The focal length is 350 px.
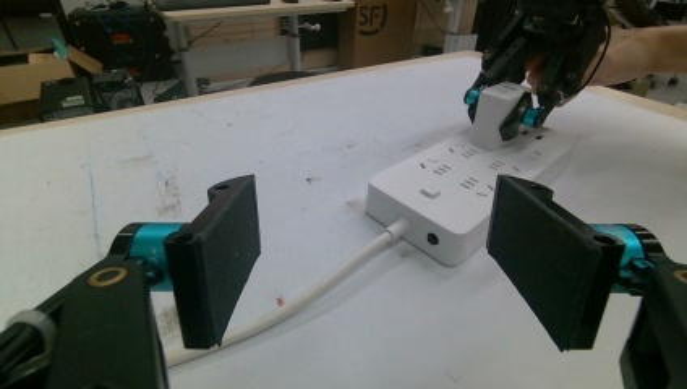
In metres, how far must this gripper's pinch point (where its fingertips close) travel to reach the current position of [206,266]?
0.06

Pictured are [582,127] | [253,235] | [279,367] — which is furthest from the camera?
[582,127]

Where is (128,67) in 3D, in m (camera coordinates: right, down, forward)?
(-1.491, -0.884, 2.421)

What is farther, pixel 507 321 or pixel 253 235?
pixel 507 321

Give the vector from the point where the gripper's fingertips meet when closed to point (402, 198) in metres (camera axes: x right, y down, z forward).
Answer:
(0.033, -0.005, 0.139)

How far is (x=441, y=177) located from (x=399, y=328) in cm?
12.7

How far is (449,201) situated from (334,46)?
2752 mm

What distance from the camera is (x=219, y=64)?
181.2 cm

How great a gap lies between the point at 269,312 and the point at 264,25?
2300mm

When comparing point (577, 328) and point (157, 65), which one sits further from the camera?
point (157, 65)

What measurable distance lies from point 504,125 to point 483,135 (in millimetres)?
19

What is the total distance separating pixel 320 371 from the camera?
181 millimetres

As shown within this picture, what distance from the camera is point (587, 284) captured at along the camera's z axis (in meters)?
0.07

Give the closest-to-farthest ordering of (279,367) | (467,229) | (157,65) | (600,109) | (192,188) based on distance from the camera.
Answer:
(279,367)
(467,229)
(192,188)
(600,109)
(157,65)

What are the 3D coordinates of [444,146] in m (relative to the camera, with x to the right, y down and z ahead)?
(0.092, -0.044, 0.320)

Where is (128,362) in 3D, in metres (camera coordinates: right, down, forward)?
(-0.028, 0.022, 0.046)

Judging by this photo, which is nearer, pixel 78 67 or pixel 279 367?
pixel 279 367

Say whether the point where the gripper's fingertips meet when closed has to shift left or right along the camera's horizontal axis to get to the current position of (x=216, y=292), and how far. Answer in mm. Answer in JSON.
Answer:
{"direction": "left", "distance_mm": 37}

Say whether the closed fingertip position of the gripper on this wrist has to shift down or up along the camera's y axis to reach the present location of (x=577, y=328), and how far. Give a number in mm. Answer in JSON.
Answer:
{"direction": "down", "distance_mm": 21}

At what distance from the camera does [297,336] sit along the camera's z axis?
7.77 inches

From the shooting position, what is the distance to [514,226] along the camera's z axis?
0.10 m

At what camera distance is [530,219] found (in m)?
0.09

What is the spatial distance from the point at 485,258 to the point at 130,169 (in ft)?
1.06

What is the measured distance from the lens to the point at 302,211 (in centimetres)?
28.8

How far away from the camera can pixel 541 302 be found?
85 millimetres

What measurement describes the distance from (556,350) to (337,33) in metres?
2.83

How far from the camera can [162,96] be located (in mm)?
2179
